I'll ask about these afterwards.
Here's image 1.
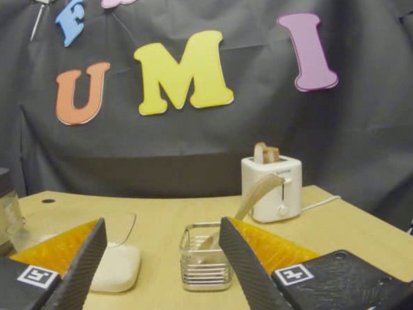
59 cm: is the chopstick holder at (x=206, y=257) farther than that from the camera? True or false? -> false
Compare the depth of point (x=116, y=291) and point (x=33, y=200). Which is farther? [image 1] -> point (x=33, y=200)
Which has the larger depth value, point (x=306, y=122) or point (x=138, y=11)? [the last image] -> point (x=138, y=11)
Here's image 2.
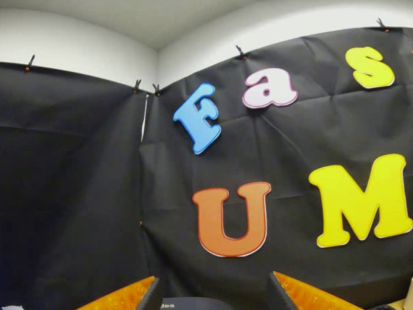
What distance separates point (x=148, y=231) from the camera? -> 84.4 cm
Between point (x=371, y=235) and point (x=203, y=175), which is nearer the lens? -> point (x=371, y=235)
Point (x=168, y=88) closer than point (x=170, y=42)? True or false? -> true
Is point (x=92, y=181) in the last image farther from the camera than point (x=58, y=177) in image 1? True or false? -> false
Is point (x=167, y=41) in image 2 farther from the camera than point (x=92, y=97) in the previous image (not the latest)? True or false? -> true
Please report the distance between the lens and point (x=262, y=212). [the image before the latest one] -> 53.9 cm
